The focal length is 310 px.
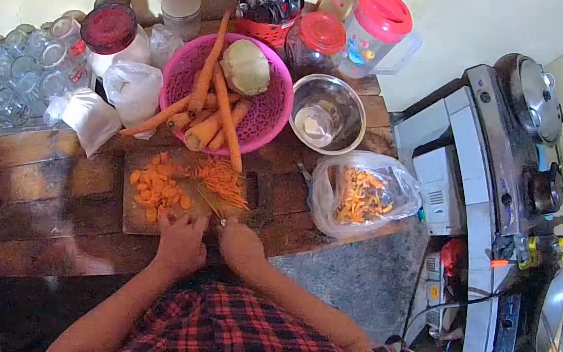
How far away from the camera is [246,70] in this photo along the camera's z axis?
1.841ft

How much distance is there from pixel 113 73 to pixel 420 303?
76.71 inches

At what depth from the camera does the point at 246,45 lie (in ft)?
1.816

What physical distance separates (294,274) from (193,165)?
1012mm

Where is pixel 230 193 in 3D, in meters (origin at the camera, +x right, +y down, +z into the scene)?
(-0.099, 0.035, 0.591)

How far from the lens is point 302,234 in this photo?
63.8cm

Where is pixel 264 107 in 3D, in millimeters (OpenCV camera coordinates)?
(-35, -153, 668)

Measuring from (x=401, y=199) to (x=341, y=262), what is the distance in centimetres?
90.1

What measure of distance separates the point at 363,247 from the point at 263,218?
1.134 m

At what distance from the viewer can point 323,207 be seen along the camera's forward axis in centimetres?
60.3

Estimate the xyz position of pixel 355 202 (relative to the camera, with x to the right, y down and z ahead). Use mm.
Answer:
(173, 60, 687)

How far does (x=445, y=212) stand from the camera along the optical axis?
1.566 meters

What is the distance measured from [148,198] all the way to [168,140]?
130 millimetres

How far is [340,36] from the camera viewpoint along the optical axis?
60.0 cm

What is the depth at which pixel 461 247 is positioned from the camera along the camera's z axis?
4.764 feet

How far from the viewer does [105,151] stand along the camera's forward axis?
1.840ft

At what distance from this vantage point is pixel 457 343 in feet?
4.290
